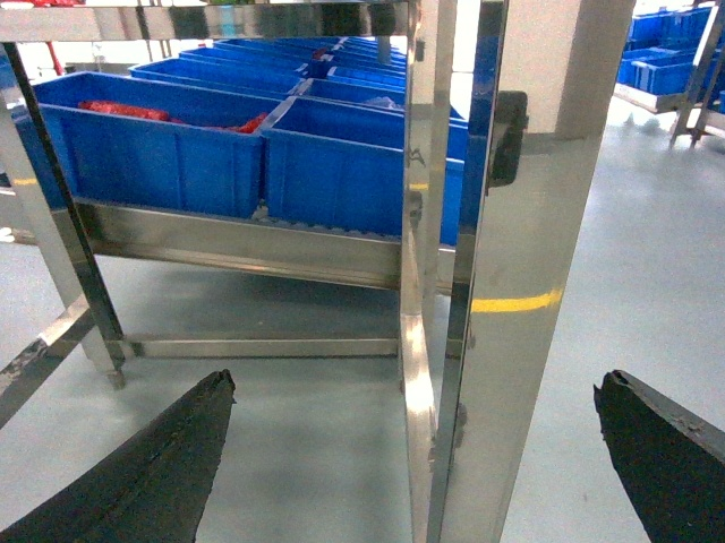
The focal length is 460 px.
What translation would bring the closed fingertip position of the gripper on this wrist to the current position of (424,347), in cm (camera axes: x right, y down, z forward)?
(7.6, 8.1, 62.0)

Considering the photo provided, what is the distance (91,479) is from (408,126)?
661mm

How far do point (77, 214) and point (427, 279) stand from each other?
606 mm

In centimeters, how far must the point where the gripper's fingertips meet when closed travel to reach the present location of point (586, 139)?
11.2

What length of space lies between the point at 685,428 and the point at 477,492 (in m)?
0.21

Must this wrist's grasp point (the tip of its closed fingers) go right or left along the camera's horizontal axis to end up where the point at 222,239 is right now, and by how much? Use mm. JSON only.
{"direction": "left", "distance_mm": 285}

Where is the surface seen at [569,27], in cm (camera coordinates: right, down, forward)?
(5.9, -7.7, 13.5)

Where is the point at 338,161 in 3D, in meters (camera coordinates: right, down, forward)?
(-0.059, -0.222, 0.830)

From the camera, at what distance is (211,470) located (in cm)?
9.4

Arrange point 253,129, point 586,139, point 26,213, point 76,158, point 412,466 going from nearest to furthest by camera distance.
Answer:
1. point 586,139
2. point 412,466
3. point 26,213
4. point 76,158
5. point 253,129

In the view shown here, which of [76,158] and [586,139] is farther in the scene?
[76,158]

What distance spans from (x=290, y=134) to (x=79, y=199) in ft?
1.31

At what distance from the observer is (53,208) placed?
70.8cm

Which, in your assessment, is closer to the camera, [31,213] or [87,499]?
[87,499]

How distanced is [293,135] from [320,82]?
735mm

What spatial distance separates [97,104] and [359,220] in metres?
0.67

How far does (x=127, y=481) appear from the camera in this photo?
0.07 meters

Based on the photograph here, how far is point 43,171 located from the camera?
685 mm

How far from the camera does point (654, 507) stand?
82 millimetres

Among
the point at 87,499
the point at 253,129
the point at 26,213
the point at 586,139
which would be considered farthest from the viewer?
the point at 253,129

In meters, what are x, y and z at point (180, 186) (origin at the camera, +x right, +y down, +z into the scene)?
(-0.354, -0.181, 0.847)

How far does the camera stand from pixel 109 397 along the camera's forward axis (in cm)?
88.2

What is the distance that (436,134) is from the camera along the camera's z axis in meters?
0.60

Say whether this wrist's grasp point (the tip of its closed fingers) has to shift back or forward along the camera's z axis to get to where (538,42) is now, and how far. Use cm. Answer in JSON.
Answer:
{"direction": "forward", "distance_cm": 3.5}

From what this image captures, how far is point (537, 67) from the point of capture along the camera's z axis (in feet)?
0.46

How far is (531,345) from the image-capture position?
0.662 feet

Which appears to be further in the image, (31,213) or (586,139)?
(31,213)
